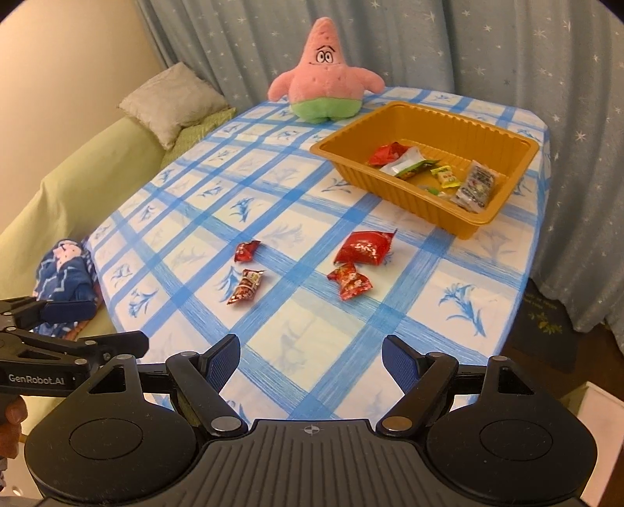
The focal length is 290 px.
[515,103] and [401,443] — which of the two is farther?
[515,103]

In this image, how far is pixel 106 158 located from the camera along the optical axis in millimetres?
1111

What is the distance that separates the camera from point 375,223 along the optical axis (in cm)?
36.3

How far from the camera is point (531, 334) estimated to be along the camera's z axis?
2.847 feet

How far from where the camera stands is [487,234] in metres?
0.306

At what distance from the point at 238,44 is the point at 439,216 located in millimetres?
1218

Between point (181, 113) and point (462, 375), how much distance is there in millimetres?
1508

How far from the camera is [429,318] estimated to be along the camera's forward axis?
0.856 ft

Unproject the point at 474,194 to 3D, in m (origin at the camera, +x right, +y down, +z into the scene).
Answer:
(0.204, -0.094, 0.316)

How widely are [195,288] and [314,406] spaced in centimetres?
22.8

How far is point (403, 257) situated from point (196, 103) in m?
1.387

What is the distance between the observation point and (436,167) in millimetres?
396

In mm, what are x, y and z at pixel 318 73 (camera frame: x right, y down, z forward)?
(15, -403, 503)

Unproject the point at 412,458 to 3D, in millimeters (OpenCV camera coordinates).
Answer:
(20, 37, 46)

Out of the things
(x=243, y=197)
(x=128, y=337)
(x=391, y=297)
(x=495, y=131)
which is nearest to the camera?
(x=128, y=337)

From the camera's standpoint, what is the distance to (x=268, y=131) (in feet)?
2.124

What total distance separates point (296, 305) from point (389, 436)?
0.259 meters

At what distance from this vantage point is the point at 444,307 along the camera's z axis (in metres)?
0.263

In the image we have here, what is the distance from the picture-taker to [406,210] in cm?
36.3

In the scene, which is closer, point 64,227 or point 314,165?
point 314,165

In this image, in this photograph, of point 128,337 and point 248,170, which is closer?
point 128,337

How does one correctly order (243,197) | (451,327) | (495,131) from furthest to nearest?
(243,197), (495,131), (451,327)

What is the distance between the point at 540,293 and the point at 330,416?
3.856 ft
